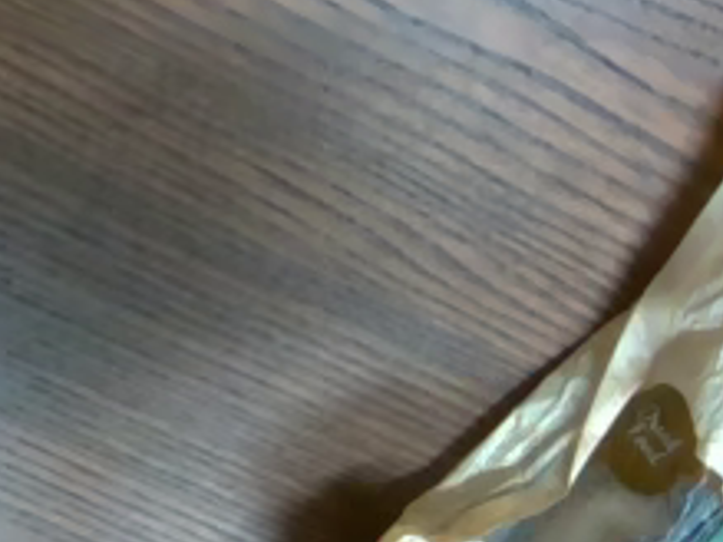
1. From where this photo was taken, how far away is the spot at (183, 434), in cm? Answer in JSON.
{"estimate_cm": 25.0}
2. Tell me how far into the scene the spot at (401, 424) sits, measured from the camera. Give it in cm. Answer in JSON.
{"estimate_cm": 25.6}
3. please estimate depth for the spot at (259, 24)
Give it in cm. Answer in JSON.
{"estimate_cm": 22.3}
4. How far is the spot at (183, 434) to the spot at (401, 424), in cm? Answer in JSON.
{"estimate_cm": 5.1}
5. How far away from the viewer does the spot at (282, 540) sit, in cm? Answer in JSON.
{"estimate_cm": 26.2}
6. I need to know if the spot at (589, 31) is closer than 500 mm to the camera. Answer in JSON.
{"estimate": true}
